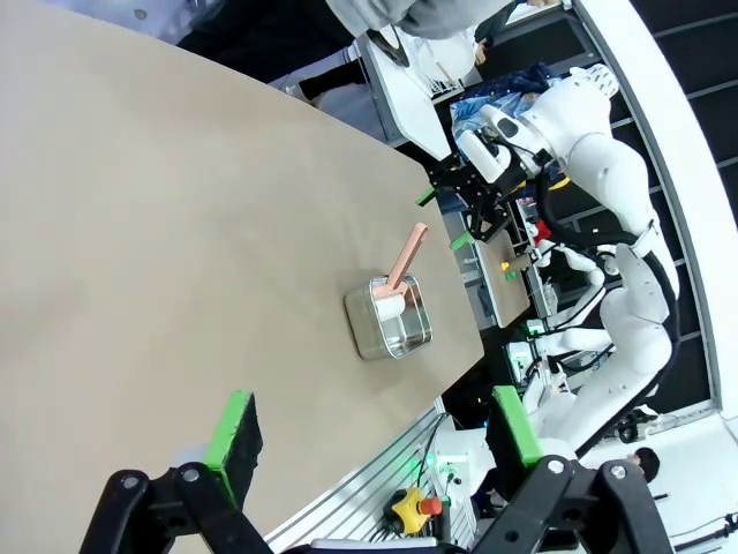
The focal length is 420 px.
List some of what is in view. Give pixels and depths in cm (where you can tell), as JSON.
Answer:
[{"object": "pan", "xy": [391, 329]}, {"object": "table", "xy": [173, 231], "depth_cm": 39.1}]

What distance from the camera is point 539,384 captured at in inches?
90.91

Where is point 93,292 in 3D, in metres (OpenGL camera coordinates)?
(-0.228, -0.008, -0.297)

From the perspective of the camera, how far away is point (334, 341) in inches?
22.72

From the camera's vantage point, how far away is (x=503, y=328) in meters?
2.098

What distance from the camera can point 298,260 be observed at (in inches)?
22.03

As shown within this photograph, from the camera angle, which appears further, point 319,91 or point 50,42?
point 319,91

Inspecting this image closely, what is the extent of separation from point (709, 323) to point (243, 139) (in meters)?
4.712

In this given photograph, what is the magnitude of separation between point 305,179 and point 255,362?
0.317 meters

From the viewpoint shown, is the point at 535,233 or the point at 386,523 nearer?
the point at 386,523

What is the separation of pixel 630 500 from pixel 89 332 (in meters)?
0.354

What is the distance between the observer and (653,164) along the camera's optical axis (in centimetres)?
354.4

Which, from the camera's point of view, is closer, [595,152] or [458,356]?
[595,152]

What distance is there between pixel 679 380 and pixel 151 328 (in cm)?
495.0

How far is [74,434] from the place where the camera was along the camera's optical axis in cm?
24.5

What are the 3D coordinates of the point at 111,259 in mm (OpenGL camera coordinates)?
(-225, 21, -320)

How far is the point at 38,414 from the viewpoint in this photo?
8.86 inches

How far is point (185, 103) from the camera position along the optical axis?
1.470 feet
